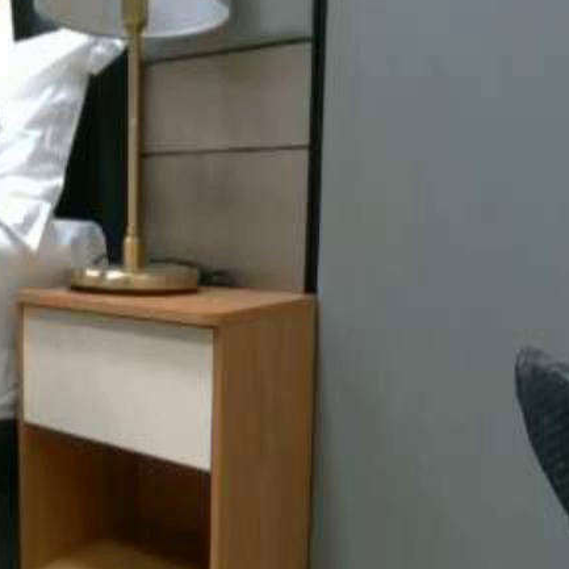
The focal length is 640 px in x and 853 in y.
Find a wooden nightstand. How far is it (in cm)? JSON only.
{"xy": [164, 402], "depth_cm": 84.5}
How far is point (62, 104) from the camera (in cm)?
109.7
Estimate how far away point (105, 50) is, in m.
1.103
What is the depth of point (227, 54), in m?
1.068
